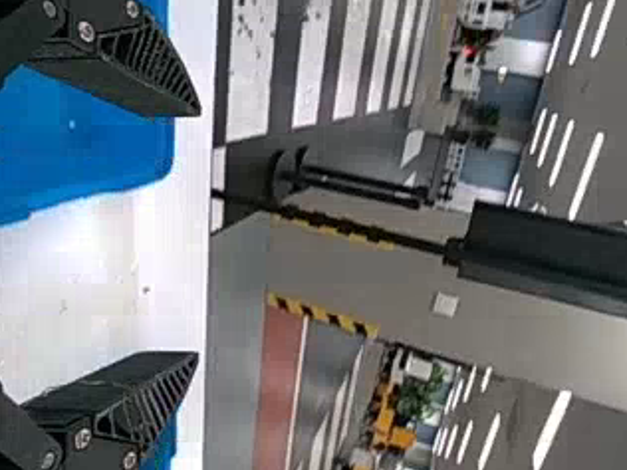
Measured from the camera, the spot at <584, 114> is 6.50 m away.
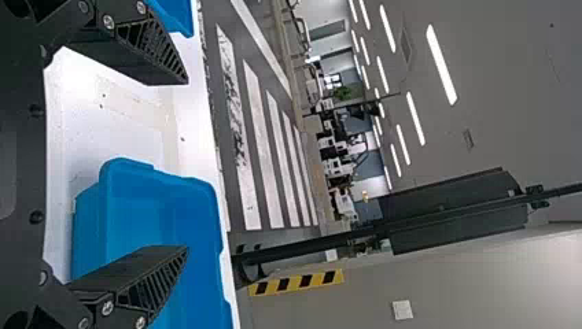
Measured from the camera, the spot at <444, 51> is 4.27 m away.
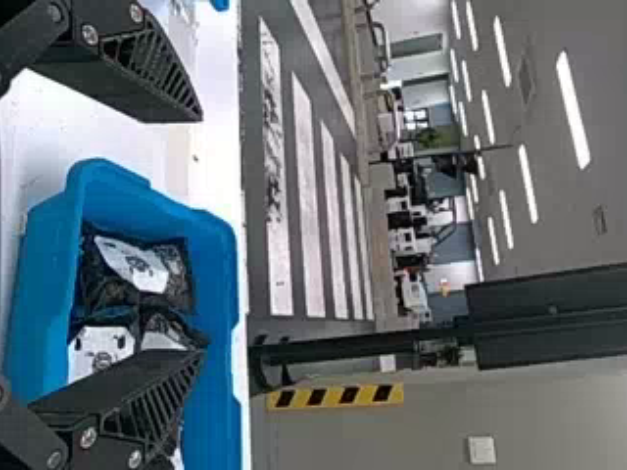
Measured from the camera, the spot at <518, 153> is 6.62 m away.
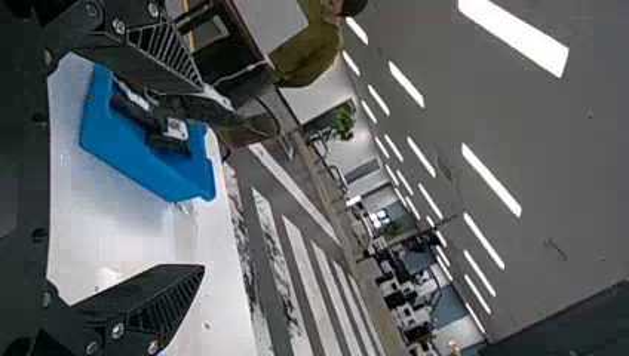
Measured from the camera, the spot at <356, 257> is 7.45 m away.
